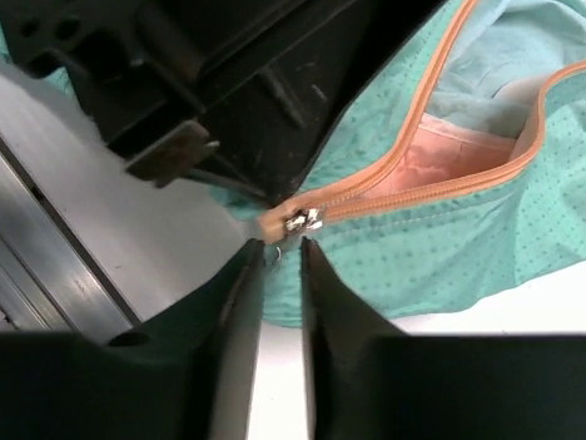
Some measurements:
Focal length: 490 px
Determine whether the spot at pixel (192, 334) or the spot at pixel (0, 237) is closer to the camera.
spot at pixel (192, 334)
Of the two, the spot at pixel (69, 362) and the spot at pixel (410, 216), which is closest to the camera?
spot at pixel (69, 362)
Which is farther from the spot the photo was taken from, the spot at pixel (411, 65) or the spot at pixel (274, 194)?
spot at pixel (411, 65)
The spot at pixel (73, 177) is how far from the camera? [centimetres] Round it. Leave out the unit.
22
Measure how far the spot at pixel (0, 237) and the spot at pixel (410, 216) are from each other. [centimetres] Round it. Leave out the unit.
17
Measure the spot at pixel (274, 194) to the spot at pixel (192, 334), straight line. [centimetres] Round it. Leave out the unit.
6
